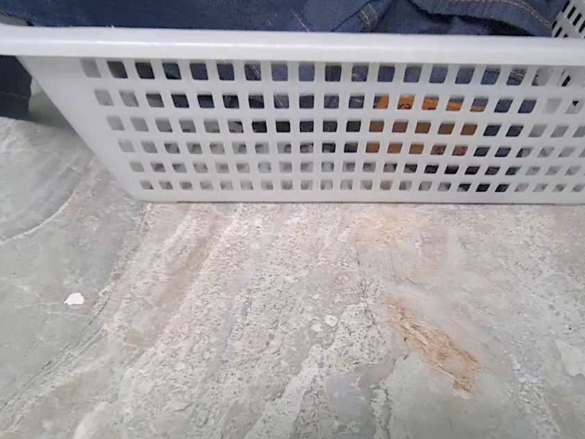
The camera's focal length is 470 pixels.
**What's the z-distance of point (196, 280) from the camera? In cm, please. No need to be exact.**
about 24 centimetres

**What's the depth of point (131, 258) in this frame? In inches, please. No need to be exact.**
about 10 inches

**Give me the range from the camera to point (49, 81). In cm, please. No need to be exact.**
about 20 centimetres

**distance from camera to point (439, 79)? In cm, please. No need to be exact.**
about 20 centimetres

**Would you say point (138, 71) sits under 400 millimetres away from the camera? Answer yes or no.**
yes

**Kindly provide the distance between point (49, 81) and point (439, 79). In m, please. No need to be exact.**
about 0.16 metres

